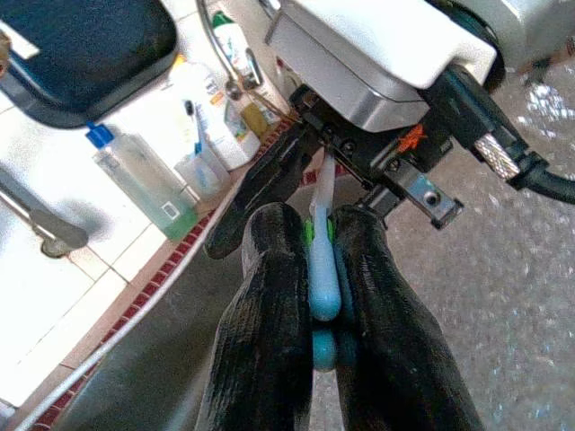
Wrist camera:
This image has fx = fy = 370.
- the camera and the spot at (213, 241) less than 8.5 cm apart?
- No.
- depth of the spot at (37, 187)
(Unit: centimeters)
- 48.6 cm.
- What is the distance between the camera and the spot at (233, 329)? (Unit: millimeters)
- 63 mm.
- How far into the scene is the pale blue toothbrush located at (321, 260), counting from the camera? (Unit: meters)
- 0.082 m.
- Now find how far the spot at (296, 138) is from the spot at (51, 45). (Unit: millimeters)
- 481 mm.
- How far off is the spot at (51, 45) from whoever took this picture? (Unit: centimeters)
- 48.0 cm.
